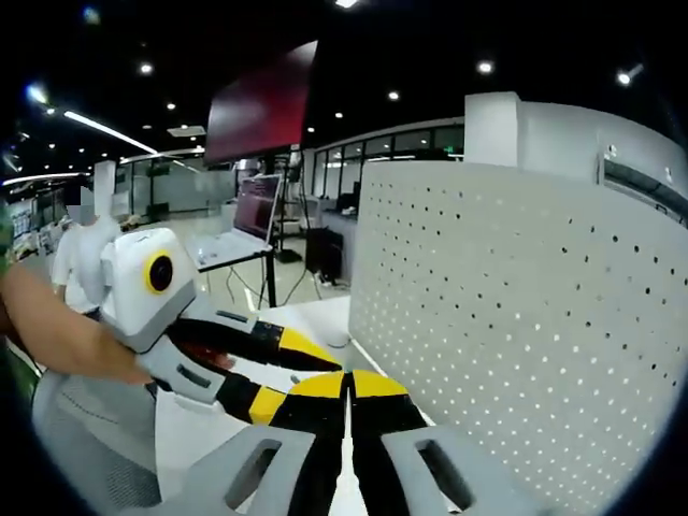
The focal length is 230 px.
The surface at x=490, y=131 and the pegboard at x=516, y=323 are 265 centimetres apart.
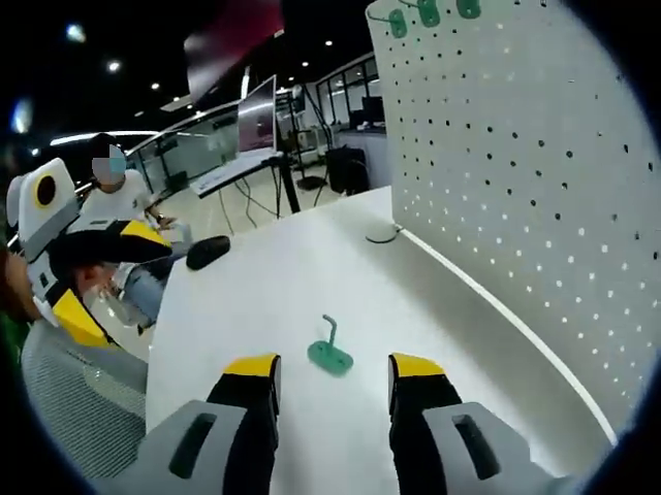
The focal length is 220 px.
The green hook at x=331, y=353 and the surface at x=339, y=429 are 7 centimetres apart.
